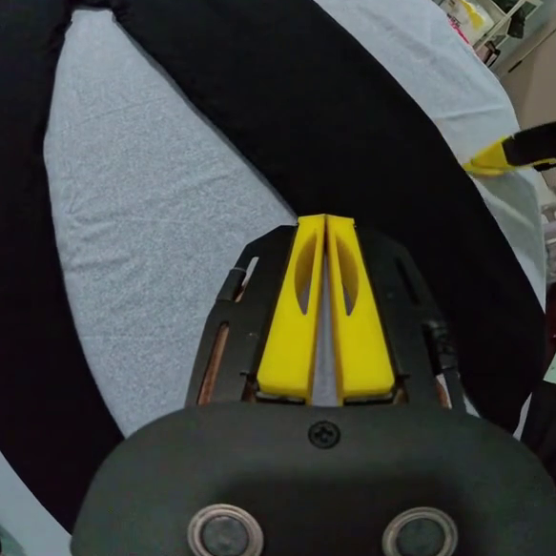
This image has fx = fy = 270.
(1) how far is pixel (163, 97) from pixel (513, 214) in real life
(Unit: inches) Reply in plain English.
Solution: The distance from pixel (513, 214) to pixel (163, 97) is 17.2 inches.
(2) Let me check the distance from pixel (372, 61) to pixel (164, 133). (Unit: inches) Reply in plain English.
Solution: Pixel (372, 61) and pixel (164, 133) sit about 10.1 inches from each other.
(3) How far from the camera would you say pixel (163, 97) is? (Unit: inches) Reply in plain English.
Solution: Pixel (163, 97) is at a depth of 8.5 inches.
